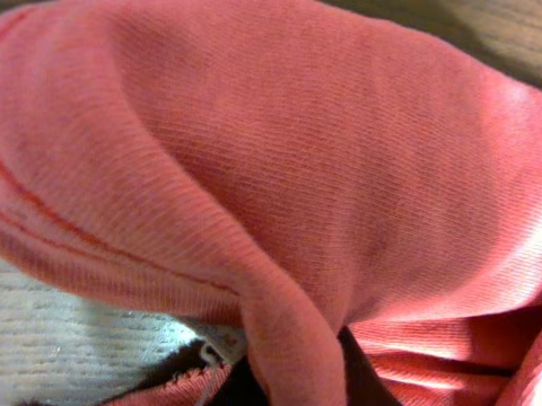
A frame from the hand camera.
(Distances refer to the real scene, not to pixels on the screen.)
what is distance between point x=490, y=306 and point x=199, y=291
7.3 centimetres.
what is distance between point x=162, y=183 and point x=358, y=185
3.8 centimetres.
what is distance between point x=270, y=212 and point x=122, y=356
6.0 centimetres.
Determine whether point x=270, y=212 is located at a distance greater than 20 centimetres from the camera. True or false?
False.
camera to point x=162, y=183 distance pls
6.2 centimetres.
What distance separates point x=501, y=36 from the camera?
8.6 centimetres.
